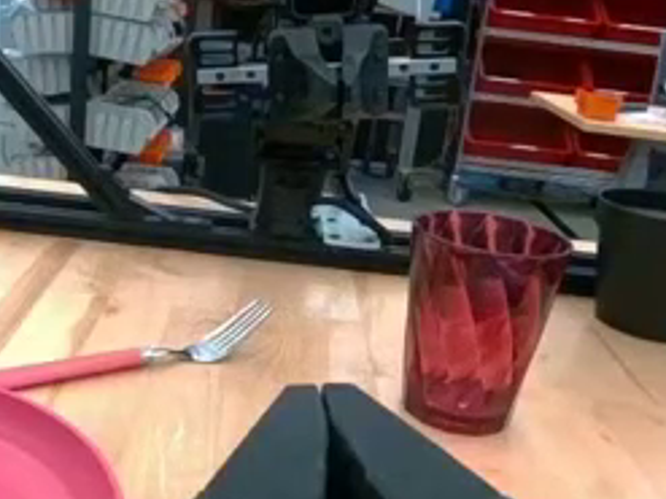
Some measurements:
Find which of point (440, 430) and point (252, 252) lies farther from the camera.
point (252, 252)
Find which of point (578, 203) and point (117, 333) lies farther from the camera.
point (578, 203)
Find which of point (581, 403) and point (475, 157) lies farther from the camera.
point (475, 157)
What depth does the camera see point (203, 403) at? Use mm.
486mm
